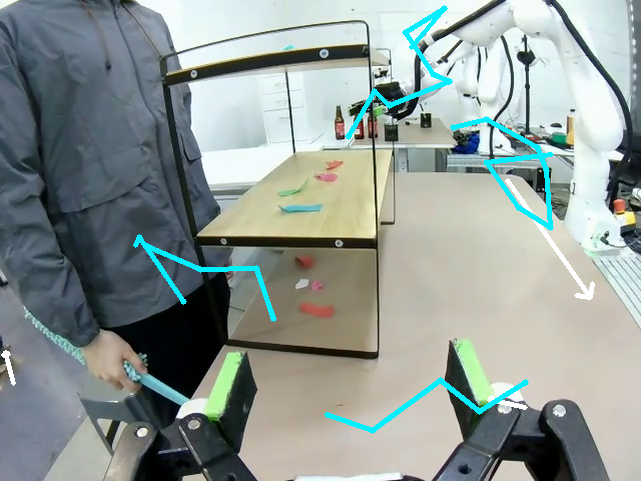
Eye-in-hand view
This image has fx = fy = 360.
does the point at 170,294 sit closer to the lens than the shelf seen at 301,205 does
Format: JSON {"result": false}
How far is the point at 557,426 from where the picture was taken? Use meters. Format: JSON {"result_m": 0.078}
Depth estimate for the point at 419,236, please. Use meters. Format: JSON {"result_m": 0.704}
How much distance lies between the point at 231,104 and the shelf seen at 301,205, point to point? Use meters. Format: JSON {"result_m": 2.673}
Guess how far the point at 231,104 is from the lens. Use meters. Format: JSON {"result_m": 2.723}
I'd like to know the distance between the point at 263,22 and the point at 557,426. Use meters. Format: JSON {"result_m": 3.557}
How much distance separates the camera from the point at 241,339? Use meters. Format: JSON {"result_m": 0.475}
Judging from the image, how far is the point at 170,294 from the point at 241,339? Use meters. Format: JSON {"result_m": 0.183}
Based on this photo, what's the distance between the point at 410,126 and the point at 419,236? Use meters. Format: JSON {"result_m": 2.177}
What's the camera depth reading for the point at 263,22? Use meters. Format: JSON {"result_m": 2.817}
